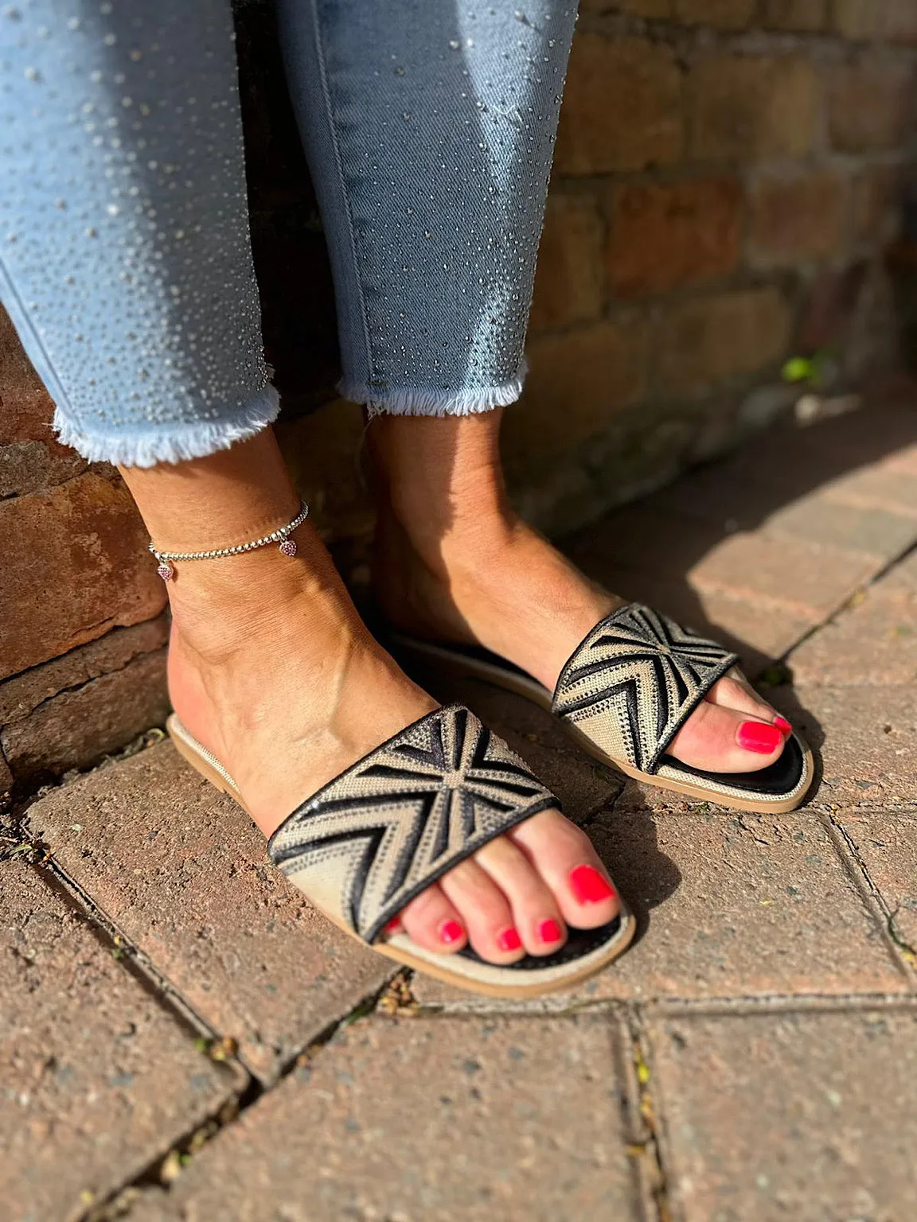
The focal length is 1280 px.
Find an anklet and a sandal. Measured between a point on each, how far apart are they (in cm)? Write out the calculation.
Anklet: at (235, 550), depth ≈ 55.3 cm
Sandal: at (419, 843), depth ≈ 52.0 cm
Gap across the image ≈ 14.6 cm
Depth gap = 55.3 − 52.0 = 3.3 cm
Distance = √(gap across the image² + depth gap²) = √(14.6² + 3.3²) = 15.0 cm
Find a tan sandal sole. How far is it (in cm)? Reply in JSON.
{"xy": [389, 948], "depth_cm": 51.3}
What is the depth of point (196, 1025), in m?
0.50
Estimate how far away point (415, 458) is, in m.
0.64
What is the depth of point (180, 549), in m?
0.56
